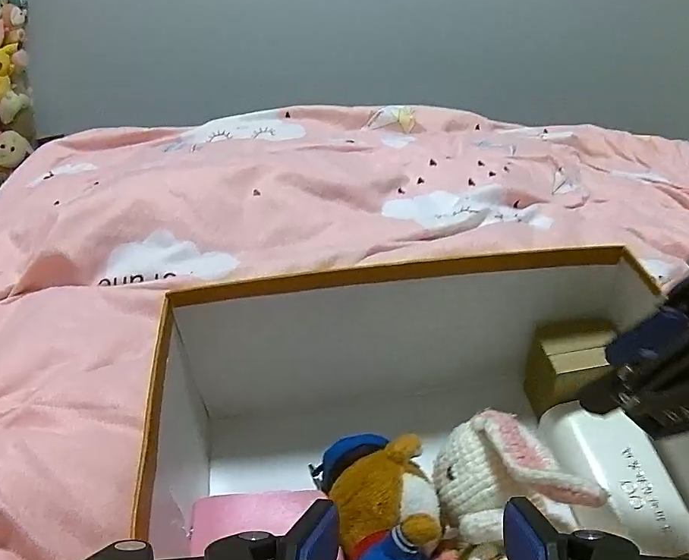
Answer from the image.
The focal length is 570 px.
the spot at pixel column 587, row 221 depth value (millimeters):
757
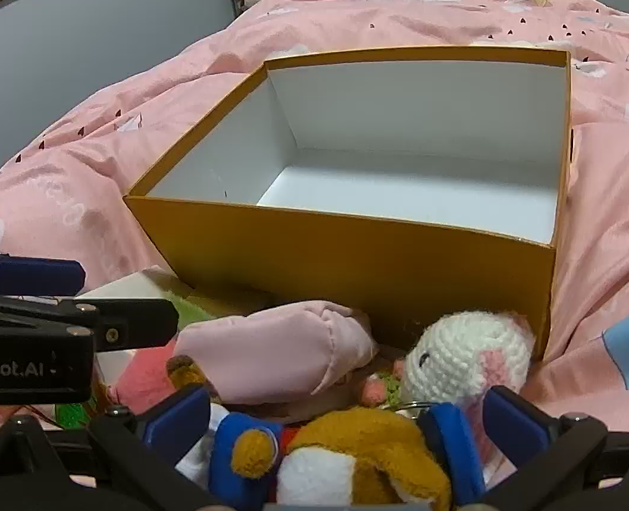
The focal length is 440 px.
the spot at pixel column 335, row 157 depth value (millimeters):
466
